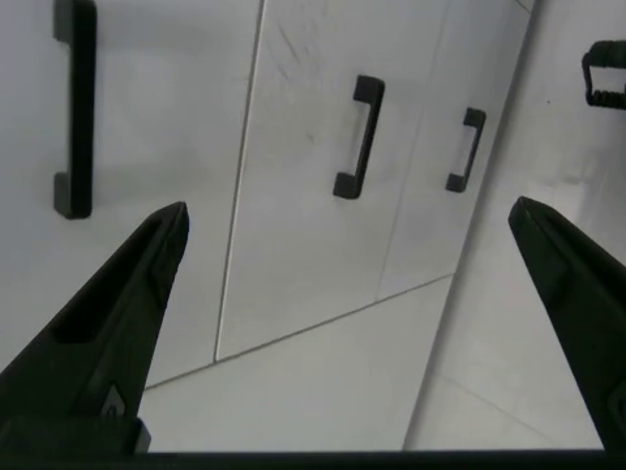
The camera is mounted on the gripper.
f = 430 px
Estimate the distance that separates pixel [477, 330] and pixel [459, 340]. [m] 0.038m
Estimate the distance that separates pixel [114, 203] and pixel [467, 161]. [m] 0.388m
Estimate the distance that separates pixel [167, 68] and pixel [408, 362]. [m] 0.455m
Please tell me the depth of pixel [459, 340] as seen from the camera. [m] 0.715m
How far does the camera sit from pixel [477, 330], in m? 0.692m
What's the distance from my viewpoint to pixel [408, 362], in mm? 550mm
